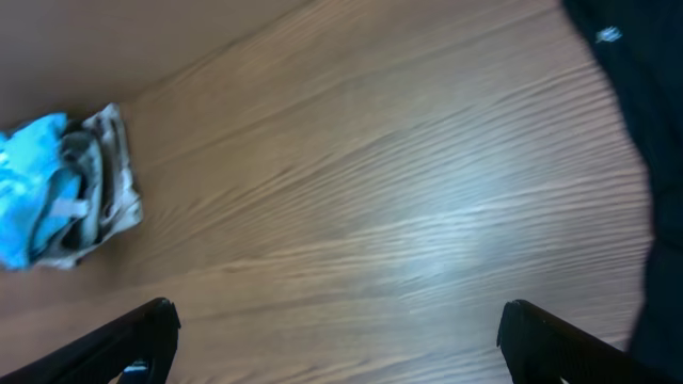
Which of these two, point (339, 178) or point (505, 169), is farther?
point (339, 178)

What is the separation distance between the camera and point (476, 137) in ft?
1.40

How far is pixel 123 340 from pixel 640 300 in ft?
1.48

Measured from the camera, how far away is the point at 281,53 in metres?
0.56

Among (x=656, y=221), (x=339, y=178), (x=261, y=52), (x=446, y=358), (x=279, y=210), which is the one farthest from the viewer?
(x=261, y=52)

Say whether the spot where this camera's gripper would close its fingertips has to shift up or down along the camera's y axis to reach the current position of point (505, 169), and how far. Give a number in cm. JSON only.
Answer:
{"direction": "up", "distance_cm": 6.0}

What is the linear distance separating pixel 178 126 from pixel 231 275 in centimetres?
29.4

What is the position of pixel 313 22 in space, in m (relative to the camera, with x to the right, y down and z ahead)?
(-0.040, -0.264, 0.544)

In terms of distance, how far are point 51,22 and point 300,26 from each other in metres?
0.35

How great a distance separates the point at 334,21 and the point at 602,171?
0.41 metres

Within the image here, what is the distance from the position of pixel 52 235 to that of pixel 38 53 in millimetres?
292

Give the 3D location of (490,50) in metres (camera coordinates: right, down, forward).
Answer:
(0.192, -0.176, 0.434)

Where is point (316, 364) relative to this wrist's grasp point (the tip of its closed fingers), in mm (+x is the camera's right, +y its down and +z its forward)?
(-30, 204, 378)

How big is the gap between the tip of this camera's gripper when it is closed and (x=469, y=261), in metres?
0.36

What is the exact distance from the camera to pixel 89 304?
669 millimetres

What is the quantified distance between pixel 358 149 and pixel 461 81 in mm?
161

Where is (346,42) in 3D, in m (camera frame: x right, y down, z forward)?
(0.012, -0.222, 0.517)

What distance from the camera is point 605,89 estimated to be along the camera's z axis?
0.38 metres

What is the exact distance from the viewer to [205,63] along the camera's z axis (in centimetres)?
62.6

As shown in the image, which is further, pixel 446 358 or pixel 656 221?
pixel 446 358

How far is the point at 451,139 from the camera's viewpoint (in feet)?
1.44

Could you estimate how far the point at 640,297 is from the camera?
1.135ft

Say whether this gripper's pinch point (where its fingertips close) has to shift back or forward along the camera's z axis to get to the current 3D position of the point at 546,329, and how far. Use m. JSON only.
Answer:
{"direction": "back", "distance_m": 0.020}

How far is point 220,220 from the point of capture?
0.57m

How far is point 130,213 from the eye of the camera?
63.8cm

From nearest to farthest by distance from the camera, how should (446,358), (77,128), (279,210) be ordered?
(446,358) → (279,210) → (77,128)

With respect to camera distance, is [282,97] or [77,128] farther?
[77,128]
